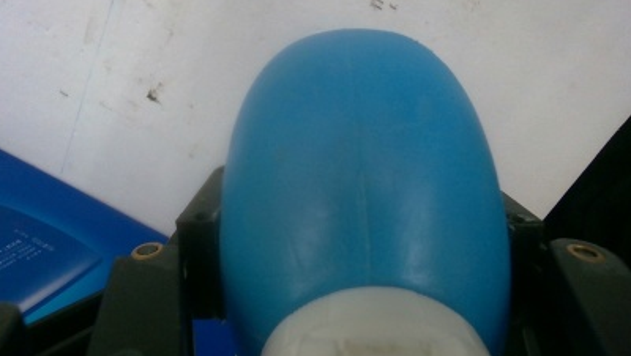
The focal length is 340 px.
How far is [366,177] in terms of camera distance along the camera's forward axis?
0.07 meters

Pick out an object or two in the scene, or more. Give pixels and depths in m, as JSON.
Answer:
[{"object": "white cap", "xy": [369, 348], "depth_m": 0.051}]

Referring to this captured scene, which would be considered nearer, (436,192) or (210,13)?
(436,192)

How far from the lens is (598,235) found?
33.3 centimetres

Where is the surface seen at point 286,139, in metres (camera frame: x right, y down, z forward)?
(-0.006, -0.008, 0.073)

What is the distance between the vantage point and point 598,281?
6.5cm

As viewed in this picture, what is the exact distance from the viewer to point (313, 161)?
0.229 ft

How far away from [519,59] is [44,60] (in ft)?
0.93

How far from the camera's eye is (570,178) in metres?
0.22

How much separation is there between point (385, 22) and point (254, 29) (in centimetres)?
7.5

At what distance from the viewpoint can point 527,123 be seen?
0.21m

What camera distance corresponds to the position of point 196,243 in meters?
0.08

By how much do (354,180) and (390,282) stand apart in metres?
0.02

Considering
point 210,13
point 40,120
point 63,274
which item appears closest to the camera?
point 63,274

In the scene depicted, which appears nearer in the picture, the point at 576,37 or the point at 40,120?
the point at 576,37

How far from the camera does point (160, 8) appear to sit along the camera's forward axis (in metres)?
0.20

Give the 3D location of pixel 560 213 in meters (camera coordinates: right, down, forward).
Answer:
(0.237, 0.034, 0.332)

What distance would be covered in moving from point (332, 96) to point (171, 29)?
168mm
